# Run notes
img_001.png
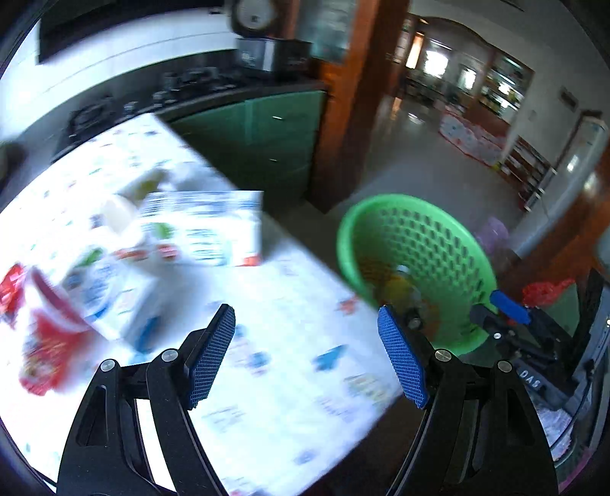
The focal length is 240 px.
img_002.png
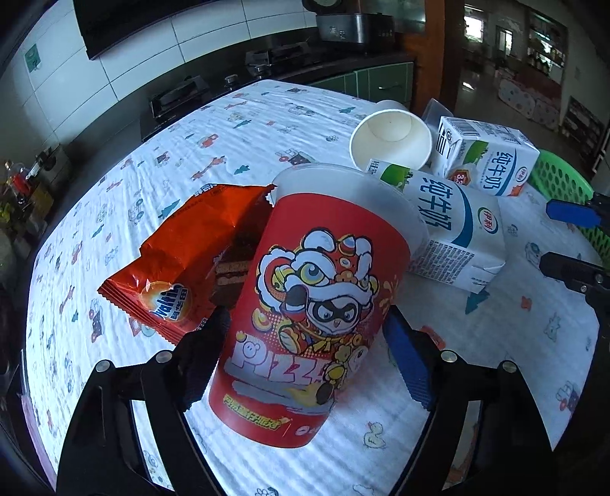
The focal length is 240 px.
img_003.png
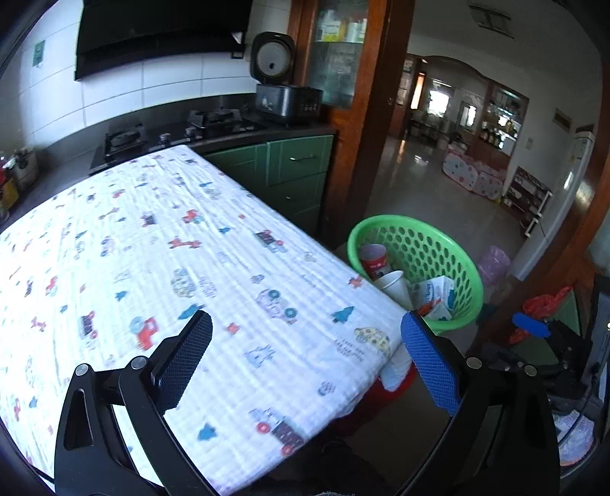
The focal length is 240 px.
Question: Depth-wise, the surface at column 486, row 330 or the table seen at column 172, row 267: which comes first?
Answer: table seen at column 172, row 267

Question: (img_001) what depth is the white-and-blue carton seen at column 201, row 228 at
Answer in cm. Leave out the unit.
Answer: 18.4

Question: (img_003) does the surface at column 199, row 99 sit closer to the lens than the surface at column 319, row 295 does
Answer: no

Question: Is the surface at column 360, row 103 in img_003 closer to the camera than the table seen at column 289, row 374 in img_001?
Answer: no

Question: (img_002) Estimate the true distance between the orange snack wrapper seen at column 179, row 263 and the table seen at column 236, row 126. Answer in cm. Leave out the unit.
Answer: 31.5

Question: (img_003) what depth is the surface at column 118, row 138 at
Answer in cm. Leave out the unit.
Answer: 63.3

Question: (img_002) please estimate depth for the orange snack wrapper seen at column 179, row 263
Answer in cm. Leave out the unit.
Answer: 9.3

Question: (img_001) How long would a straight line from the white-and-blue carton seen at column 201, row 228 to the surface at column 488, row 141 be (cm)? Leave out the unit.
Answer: 411.3

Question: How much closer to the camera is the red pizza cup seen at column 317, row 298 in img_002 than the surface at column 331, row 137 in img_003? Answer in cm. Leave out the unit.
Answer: 101.6

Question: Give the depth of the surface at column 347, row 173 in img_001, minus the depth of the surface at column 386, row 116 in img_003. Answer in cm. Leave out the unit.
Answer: 23.1

